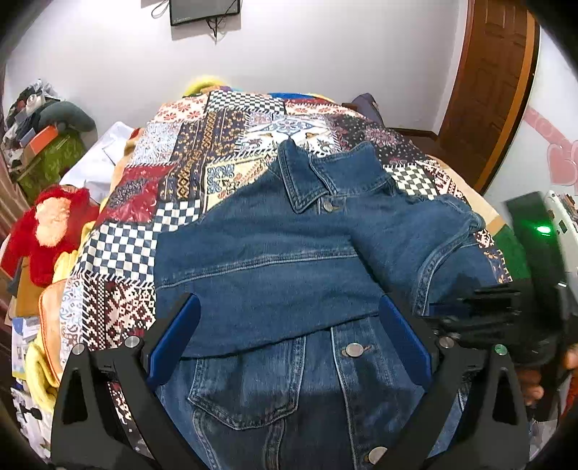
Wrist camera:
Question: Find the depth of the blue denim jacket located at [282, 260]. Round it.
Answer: Around 10 inches

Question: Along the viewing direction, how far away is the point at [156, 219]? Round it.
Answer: Around 13 inches

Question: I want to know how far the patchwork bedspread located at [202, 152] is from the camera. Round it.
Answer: Around 17 inches

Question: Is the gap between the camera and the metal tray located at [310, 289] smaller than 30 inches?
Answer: Not found

